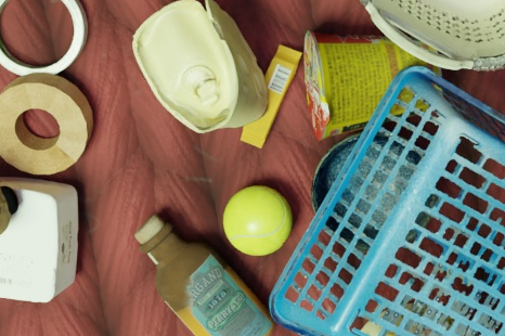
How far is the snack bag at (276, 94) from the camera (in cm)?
93.9
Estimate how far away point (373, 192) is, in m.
0.898
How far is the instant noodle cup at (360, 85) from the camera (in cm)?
90.2
